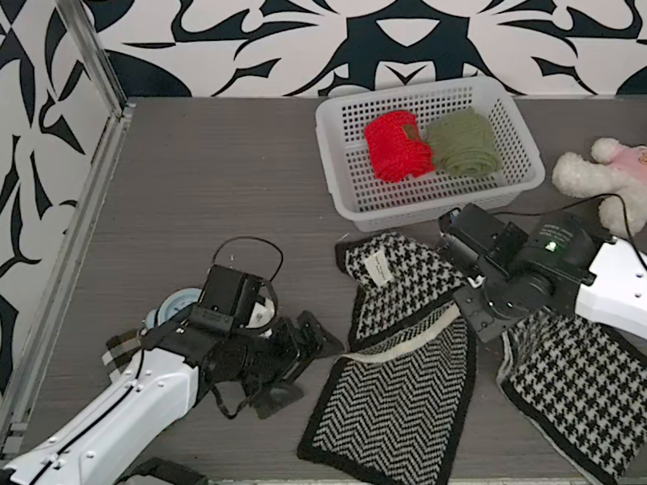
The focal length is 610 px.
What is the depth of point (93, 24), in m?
1.120
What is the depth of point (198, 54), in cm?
117.7
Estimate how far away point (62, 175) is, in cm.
98.8
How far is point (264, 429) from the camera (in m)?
0.841
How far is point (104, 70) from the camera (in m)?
1.170
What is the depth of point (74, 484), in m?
0.442
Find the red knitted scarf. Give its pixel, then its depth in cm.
(395, 156), 104.1 cm
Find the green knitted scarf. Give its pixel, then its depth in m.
(463, 143), 1.061 m
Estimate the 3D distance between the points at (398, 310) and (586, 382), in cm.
28.7
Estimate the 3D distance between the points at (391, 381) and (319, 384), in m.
0.104
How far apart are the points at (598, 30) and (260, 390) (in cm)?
86.3
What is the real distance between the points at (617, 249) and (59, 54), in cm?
98.1
